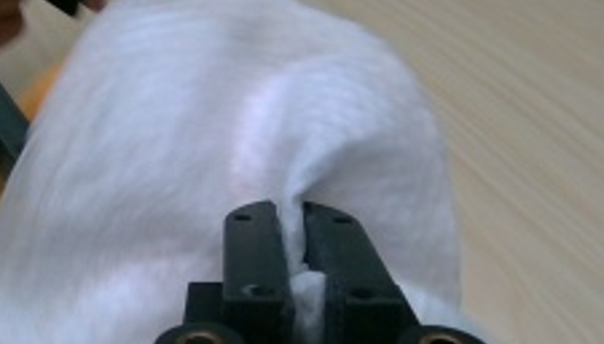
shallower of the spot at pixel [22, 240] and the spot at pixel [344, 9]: The spot at pixel [22, 240].
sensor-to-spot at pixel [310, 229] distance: 9.8 centimeters.
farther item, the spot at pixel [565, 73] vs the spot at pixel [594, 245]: The spot at pixel [565, 73].
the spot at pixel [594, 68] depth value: 37.2 centimeters.
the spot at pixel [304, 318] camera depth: 8.3 centimeters.
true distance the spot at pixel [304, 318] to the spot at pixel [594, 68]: 34.5 centimeters.
